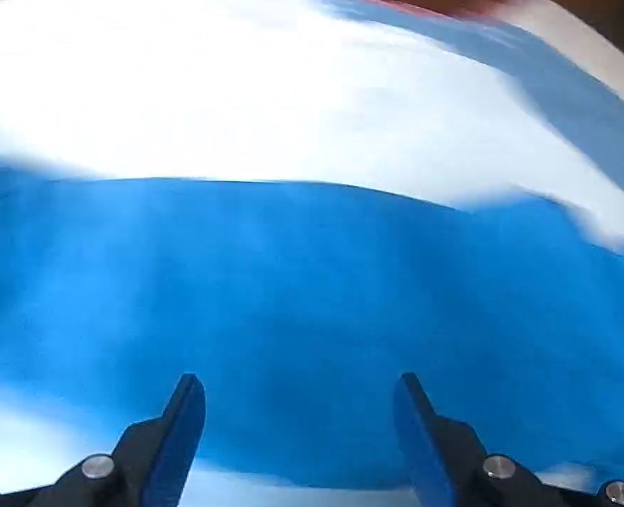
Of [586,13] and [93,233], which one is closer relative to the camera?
[93,233]

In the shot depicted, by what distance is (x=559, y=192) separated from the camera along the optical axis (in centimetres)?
27.7

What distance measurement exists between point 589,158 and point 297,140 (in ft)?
0.899

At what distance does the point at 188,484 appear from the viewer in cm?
13.0

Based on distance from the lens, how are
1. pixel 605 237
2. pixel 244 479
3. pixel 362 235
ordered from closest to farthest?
pixel 244 479
pixel 362 235
pixel 605 237

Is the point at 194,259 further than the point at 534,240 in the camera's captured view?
No

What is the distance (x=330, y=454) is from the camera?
0.147 metres

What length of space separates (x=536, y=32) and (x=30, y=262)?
0.662 metres

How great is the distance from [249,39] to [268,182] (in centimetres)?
14.5

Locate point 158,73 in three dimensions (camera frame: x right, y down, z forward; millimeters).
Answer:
(-95, -115, 244)

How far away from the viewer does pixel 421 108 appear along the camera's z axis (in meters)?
0.282

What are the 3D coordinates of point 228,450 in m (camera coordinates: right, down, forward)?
(-0.030, 0.069, 0.140)

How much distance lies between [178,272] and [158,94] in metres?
0.123

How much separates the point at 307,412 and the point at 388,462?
0.038 metres

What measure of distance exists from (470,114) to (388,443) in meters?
0.245

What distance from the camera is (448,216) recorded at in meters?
0.228

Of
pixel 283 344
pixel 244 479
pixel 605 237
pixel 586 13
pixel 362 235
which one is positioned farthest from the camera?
pixel 586 13

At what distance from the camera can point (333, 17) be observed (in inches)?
13.25

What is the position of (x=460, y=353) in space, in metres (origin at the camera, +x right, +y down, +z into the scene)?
(0.067, 0.044, 0.183)

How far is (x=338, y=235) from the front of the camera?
203mm

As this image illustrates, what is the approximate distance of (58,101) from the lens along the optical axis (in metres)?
0.215

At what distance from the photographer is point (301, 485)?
0.453 feet

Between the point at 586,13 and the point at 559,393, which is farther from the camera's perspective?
the point at 586,13
